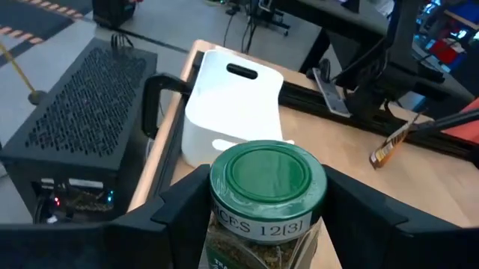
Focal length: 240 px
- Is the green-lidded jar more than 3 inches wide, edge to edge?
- no
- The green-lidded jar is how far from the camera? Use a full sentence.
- The estimated depth of the green-lidded jar from the camera is 3 inches.
